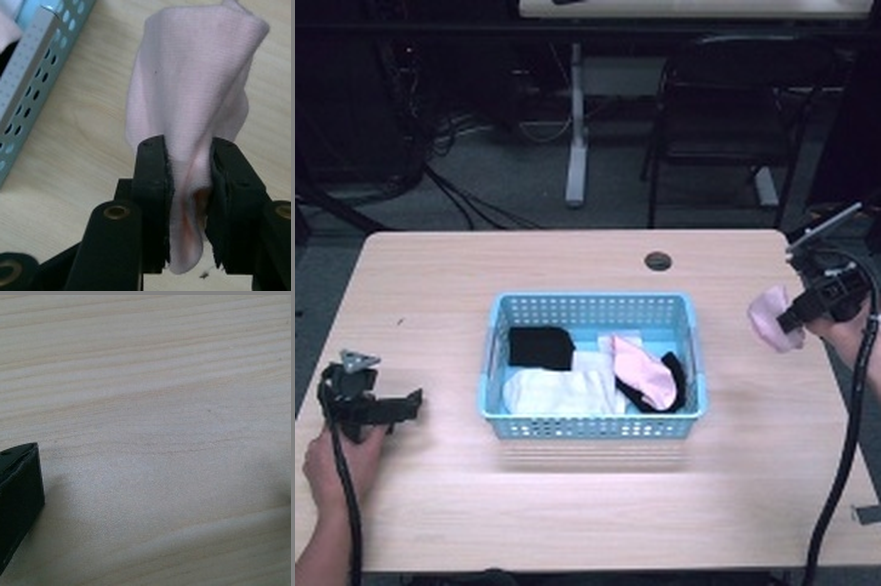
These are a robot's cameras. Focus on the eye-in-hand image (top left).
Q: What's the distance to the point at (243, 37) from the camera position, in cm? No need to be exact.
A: 9 centimetres
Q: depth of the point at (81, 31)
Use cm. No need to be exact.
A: 27 centimetres
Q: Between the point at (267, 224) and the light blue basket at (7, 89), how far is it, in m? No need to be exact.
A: 0.16 metres
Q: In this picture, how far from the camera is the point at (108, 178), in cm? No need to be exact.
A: 26 centimetres
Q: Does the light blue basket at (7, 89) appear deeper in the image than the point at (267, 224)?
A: Yes
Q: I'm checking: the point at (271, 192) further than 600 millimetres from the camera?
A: No
